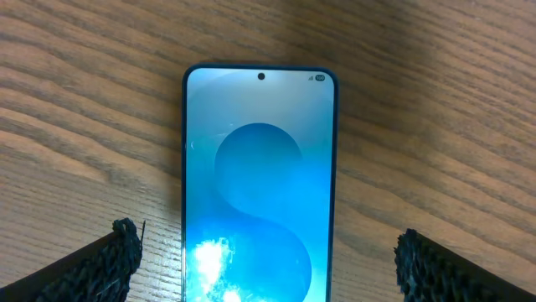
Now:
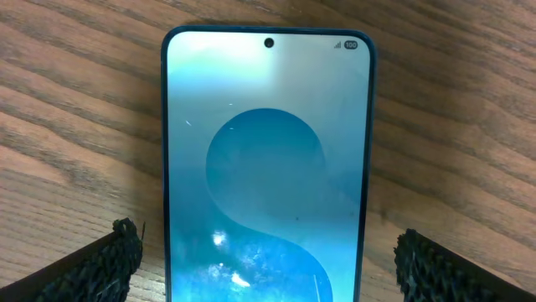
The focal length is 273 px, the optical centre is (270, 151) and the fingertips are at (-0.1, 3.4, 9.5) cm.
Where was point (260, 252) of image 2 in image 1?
[255, 232]
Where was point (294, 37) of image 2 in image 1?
[279, 72]
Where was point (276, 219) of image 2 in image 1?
[266, 206]
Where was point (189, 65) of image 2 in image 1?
[203, 92]
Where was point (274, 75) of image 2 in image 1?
[265, 99]
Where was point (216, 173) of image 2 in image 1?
[222, 171]
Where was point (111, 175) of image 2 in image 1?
[140, 175]
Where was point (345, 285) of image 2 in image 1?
[320, 259]
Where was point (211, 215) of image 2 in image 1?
[218, 204]
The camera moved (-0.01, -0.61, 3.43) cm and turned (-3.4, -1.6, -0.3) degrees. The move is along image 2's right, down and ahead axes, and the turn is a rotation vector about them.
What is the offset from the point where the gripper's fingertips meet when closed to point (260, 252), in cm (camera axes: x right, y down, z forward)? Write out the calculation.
Match in image 1: (255, 232)
Lens distortion: small
Without the rotation = (255, 232) rotated by (3.4, 1.6, 0.3) degrees = (262, 215)
Shift in y = 215 - 252 = -37 px
Pixels from centre = 215 - 151 = 64 px
Depth = (focal length · move down - pixels from centre · move ahead) / shift = (273 · (-0.61) - 64 · 3.43) / (-37) = (-166.53 - 219.52) / (-37) = -386.05 / (-37) = 10.4 cm
Right of the camera = (x - centre x) · depth / focal length = (260 - 270) · 10.4 / 273 = -0.4 cm
Down from the camera = (y - centre y) · depth / focal length = (252 - 151) · 10.4 / 273 = 3.8 cm
From the fingertips = (right, down, depth) - fingertips = (-0.4, 3.8, 10.4) - (-0.1, 3.4, 9.5) = (-0.3, 0.4, 0.9) cm
Would the fingertips close on that exact spot? maybe
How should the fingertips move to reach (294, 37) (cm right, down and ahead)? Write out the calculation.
Match in image 1: (279, 72)
Lens distortion: small
Without the rotation = (279, 72) rotated by (3.4, 1.6, 0.3) degrees = (287, 54)
Shift in y = 54 - 37 = 17 px
Pixels from centre = 54 - 151 = -97 px
Depth = (focal length · move down - pixels from centre · move ahead) / shift = (273 · (-0.61) - (-97) · 3.43) / 17 = (-166.53 - (-332.71)) / 17 = 166.18 / 17 = 9.8 cm
Right of the camera = (x - centre x) · depth / focal length = (294 - 270) · 9.8 / 273 = 0.9 cm
Down from the camera = (y - centre y) · depth / focal length = (37 - 151) · 9.8 / 273 = -4.1 cm
From the fingertips = (right, down, depth) - fingertips = (0.9, -4.1, 9.8) - (-0.1, 3.4, 9.5) = (1.0, -7.5, 0.3) cm
Would the fingertips close on that exact spot? no
